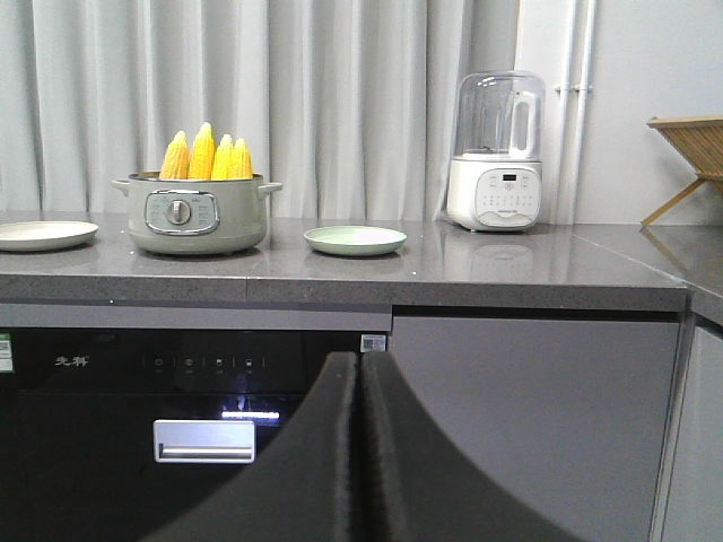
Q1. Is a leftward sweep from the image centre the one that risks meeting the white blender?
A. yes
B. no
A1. B.

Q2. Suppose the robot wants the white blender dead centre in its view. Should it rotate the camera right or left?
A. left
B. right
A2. B.

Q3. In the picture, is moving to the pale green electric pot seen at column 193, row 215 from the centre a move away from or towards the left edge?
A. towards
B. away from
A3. A.

